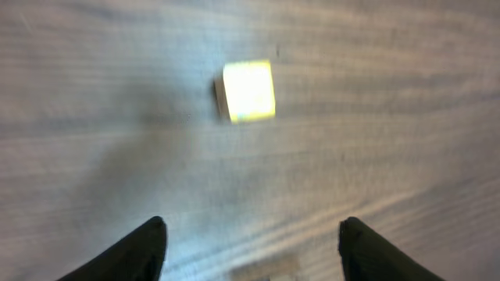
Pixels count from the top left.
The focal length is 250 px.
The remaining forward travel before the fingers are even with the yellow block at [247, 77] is 8.0 centimeters.
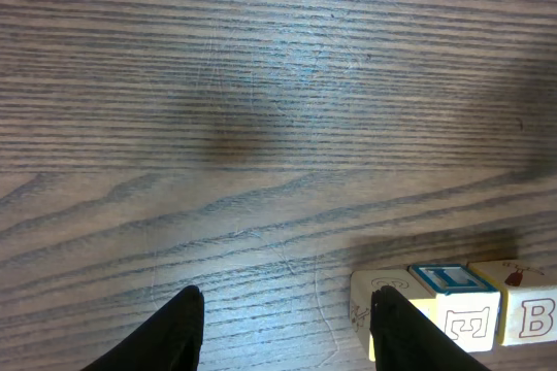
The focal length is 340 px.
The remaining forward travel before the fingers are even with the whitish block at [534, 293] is 4.4 centimeters.
